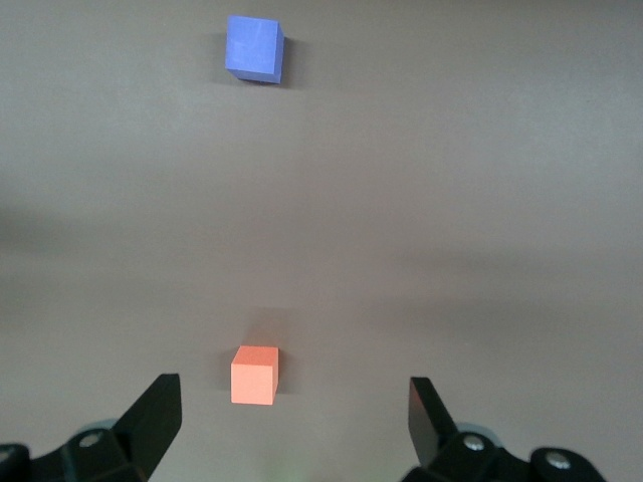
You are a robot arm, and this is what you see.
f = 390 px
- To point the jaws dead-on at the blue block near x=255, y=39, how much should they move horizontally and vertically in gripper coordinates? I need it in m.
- The alignment correction needed for the blue block near x=255, y=39 in the gripper's own frame is 0.07 m to the left and 0.27 m up.
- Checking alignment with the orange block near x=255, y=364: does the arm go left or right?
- Left, that's it.
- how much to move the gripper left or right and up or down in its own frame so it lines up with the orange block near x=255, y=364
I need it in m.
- You'd move 0.09 m to the left and 0.16 m down.
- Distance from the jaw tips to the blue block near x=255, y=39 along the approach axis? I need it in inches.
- 13 in or so.
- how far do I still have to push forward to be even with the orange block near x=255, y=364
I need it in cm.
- I'd say 39 cm.
